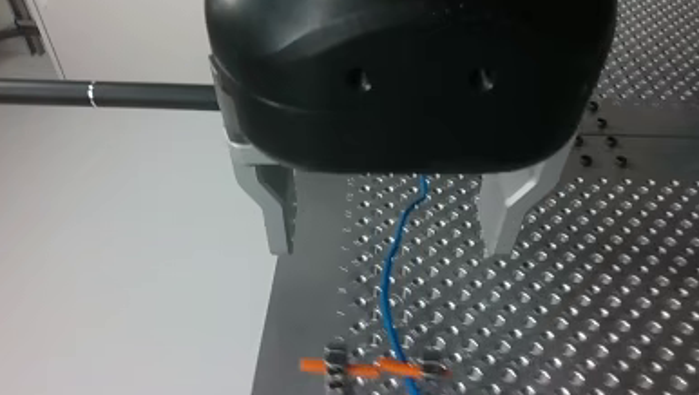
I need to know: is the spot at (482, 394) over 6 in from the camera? Yes
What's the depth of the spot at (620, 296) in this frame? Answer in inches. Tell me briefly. It's roughly 15 in from the lens.
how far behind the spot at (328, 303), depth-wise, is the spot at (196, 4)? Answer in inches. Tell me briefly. About 52 in further away.
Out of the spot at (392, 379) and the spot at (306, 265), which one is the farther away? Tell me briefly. Looks like the spot at (306, 265).
